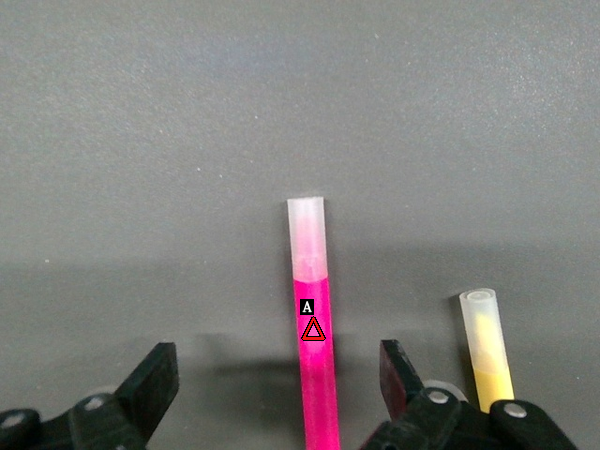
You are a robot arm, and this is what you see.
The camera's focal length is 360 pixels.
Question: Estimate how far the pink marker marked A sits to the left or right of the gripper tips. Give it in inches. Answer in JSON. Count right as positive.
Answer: {"right_in": 0.6}

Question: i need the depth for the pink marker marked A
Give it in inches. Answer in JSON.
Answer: {"answer_in": 6.2}

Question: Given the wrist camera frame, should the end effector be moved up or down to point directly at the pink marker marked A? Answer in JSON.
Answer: {"answer": "up"}

